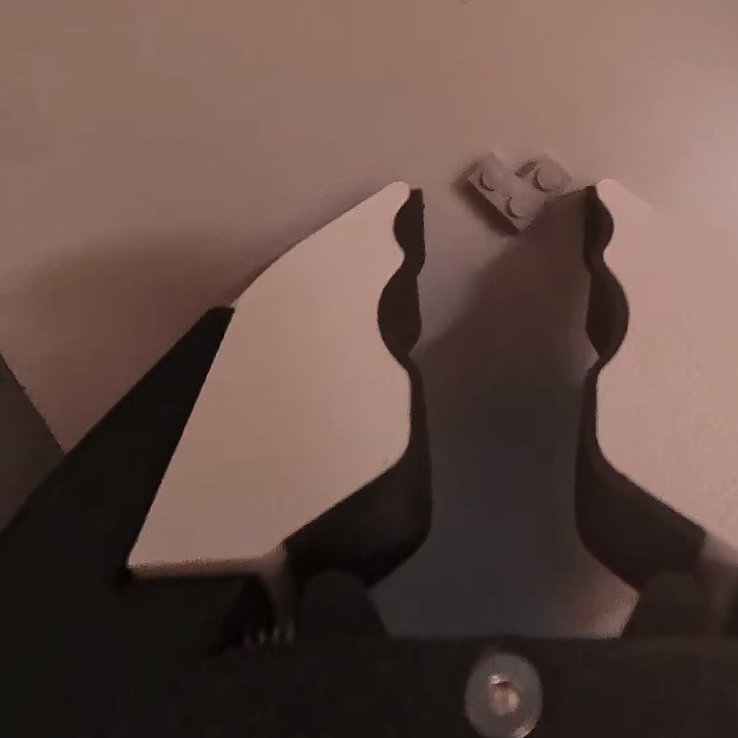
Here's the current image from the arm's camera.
The real-world distance between the point at (537, 611) and the point at (716, 177) is approximately 10 centimeters.
In the comparison between the point at (716, 177) and the point at (56, 564), the closer to the camera is the point at (56, 564).
The z-distance from the camera to the point at (483, 146) is 14 centimeters.
The point at (483, 146) lies at a distance from the point at (92, 467) of about 10 centimeters.
Of the point at (537, 611) and the point at (341, 395), the one in front from the camera's view is the point at (341, 395).
